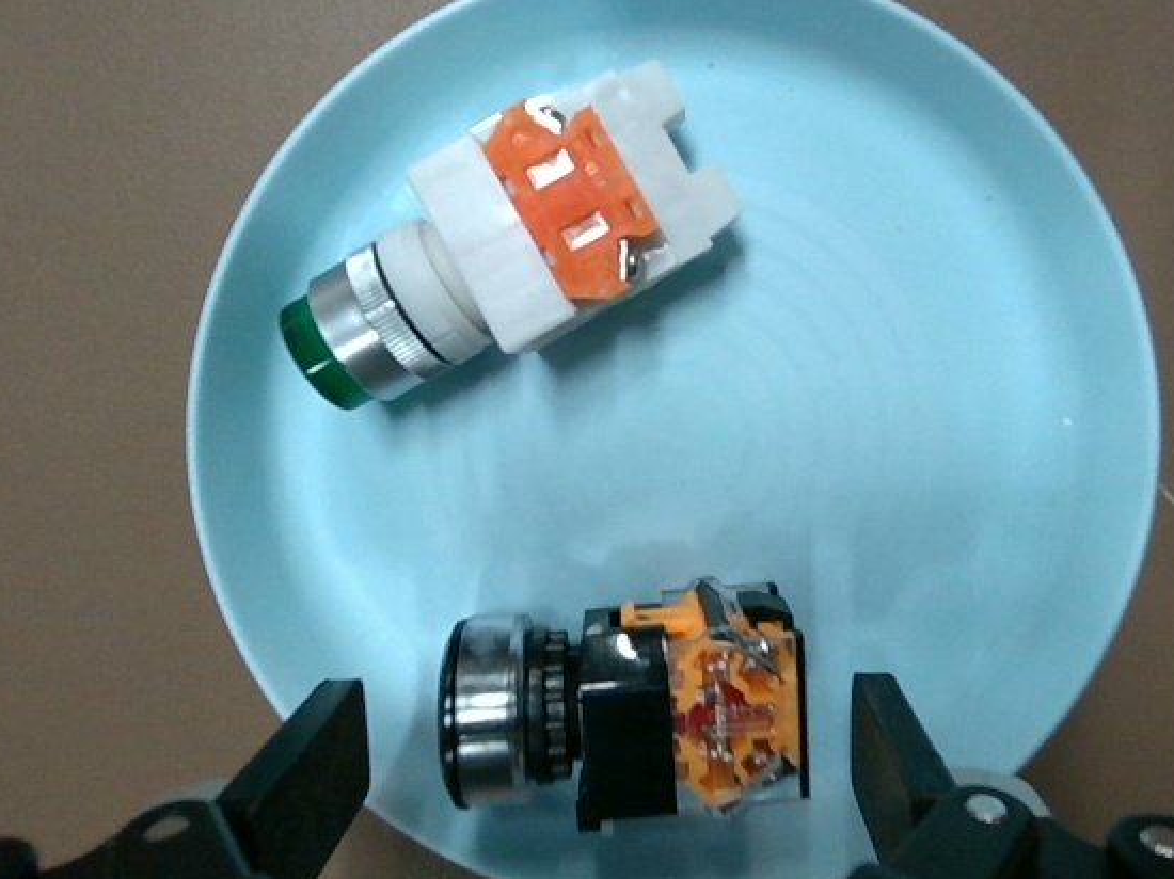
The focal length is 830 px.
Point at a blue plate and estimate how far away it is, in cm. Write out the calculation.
Position in the image: (884, 406)
Opposite edges: (191, 411), (1155, 424)
Apparent span = sqrt((1155 - 191)^2 + (424 - 411)^2) = 964 px
Real span: about 18.4 cm
Distance from the camera = focal length * real span / apparent span = 830 * 18.4 / 964 = 15.8 cm
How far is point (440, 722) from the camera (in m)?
0.148
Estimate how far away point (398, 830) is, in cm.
17.7
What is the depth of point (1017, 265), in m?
0.163
